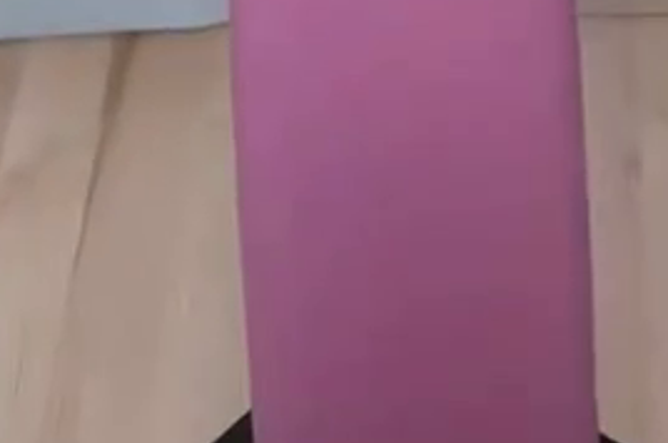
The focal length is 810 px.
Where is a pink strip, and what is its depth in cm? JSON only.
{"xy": [410, 130], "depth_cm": 7.1}
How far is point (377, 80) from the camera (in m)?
0.071
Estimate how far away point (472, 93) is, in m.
0.071
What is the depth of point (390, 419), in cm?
7.0
